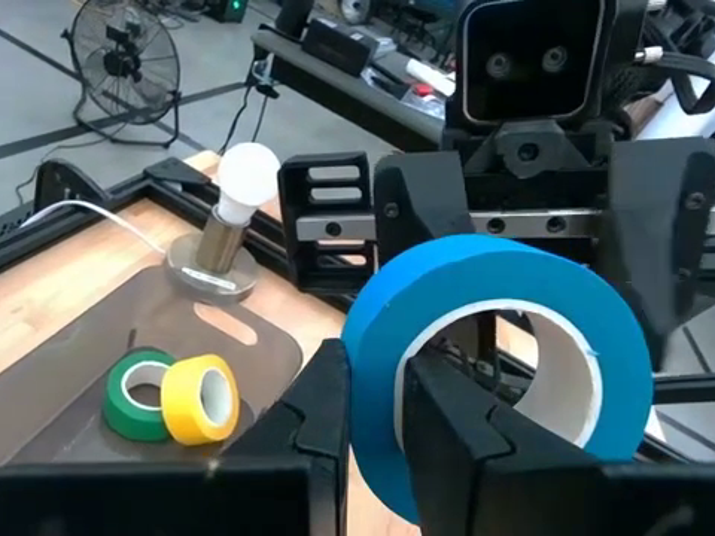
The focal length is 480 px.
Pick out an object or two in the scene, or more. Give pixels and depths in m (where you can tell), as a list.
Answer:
- blue tape roll (499, 365)
- green tape roll (143, 395): 0.336 m

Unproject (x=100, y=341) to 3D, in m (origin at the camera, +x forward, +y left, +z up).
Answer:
(0.325, 0.180, -0.052)

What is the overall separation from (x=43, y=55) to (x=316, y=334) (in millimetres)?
2882

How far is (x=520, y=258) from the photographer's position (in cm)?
9.7

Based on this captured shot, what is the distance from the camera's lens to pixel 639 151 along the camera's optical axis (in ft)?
0.492

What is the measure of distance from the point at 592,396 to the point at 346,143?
10.532 ft

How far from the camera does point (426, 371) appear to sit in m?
0.089

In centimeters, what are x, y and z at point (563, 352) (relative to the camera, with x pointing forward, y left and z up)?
(11.1, -4.6, -1.9)

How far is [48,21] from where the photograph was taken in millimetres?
2843

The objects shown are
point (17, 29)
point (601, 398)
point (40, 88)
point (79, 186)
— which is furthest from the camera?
point (17, 29)

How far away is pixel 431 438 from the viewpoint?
0.260 ft

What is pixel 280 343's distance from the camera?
39.8 centimetres

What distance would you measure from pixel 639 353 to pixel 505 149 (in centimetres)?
9.1

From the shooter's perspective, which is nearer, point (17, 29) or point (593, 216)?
point (593, 216)

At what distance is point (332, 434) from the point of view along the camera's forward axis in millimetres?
65

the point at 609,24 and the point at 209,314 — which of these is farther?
the point at 209,314

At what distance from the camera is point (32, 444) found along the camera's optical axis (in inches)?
11.46

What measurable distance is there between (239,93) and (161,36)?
1.131m
